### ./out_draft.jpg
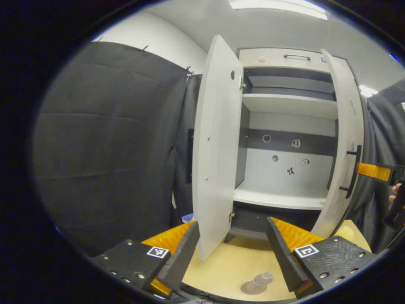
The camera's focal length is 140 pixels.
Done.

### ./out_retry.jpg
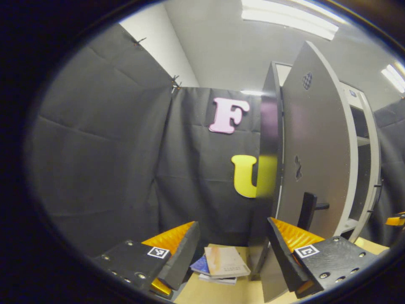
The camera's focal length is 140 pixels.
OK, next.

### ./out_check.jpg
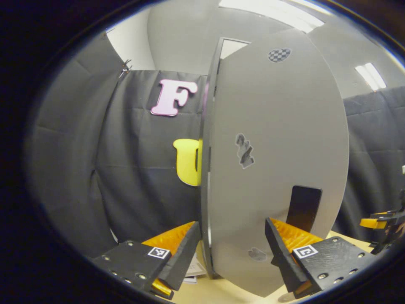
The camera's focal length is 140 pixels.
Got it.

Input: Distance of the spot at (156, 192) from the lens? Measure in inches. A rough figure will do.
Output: From the viewpoint of this photo, the spot at (156, 192) is 30 inches away.
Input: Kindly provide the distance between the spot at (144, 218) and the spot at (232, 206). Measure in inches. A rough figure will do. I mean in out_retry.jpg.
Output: As the crow flies, the spot at (144, 218) to the spot at (232, 206) is 23 inches.
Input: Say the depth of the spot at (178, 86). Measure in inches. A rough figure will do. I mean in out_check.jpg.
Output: The distance between the lens and the spot at (178, 86) is 32 inches.
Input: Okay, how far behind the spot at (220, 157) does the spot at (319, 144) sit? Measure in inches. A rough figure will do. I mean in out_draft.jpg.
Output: The depth offset of the spot at (319, 144) relative to the spot at (220, 157) is 7 inches.
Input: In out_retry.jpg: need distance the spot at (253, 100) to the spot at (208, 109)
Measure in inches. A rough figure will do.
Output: The Euclidean distance from the spot at (253, 100) to the spot at (208, 109) measures 15 inches.
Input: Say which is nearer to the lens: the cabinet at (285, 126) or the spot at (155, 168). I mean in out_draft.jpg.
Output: Comparing the cabinet at (285, 126) with the spot at (155, 168), the nearer to the camera is the cabinet at (285, 126).
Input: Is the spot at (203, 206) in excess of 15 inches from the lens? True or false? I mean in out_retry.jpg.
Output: true
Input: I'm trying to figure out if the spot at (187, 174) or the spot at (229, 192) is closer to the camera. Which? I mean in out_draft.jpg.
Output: Out of the spot at (187, 174) and the spot at (229, 192), closest to the camera is the spot at (229, 192).
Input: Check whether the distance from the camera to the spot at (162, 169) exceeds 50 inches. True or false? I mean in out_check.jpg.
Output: false
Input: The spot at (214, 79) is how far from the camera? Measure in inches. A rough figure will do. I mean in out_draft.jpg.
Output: The spot at (214, 79) has a depth from the camera of 11 inches.
